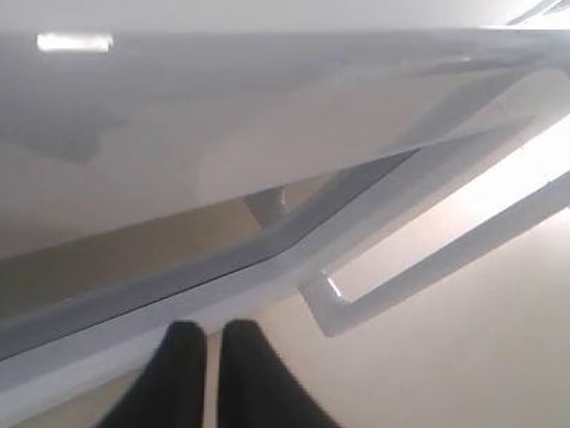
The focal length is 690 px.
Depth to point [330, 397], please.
Maybe 15 inches.
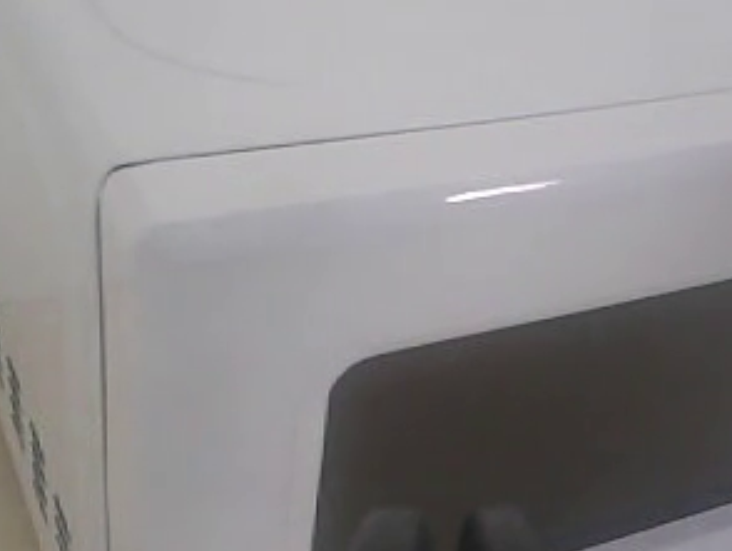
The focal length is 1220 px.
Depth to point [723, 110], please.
Maybe 13 inches.
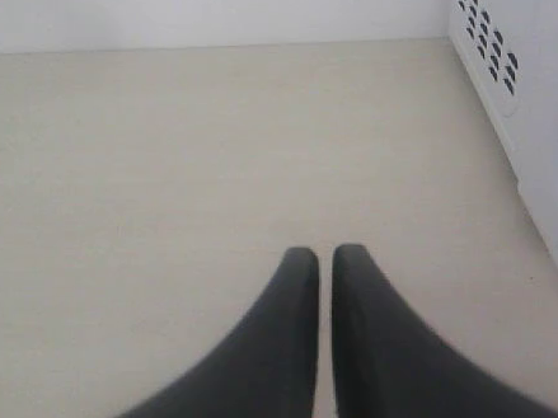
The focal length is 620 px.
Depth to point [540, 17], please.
Maybe 14 inches.
